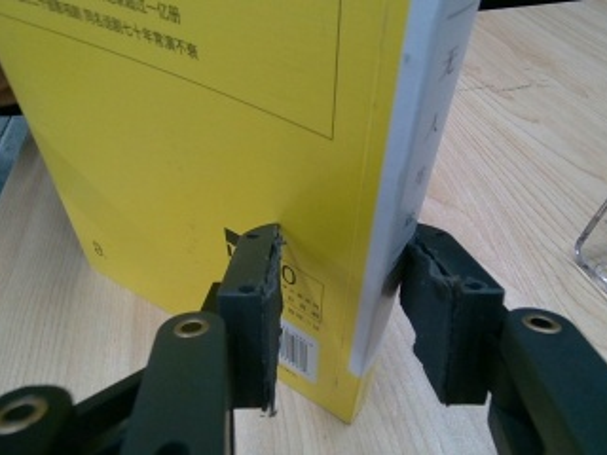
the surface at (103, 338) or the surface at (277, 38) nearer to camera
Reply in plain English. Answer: Should be the surface at (277, 38).
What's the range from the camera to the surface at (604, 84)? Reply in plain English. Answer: I'd say 0.322 m.
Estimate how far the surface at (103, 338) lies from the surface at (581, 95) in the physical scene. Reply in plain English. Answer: Best guess: 0.359 m.
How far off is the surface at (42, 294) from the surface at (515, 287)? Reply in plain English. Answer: I'd say 0.223 m.
